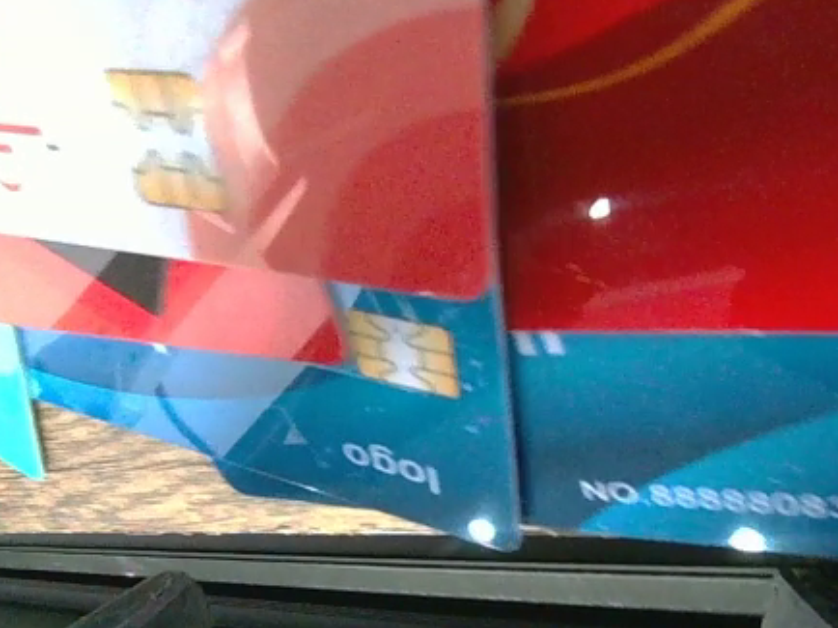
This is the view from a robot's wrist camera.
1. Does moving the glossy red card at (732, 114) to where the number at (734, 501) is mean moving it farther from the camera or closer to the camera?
farther
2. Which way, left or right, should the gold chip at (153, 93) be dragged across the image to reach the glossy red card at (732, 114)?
right
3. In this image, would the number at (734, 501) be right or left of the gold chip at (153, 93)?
right
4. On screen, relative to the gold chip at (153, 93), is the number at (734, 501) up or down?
down
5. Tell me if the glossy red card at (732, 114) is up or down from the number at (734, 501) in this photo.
up
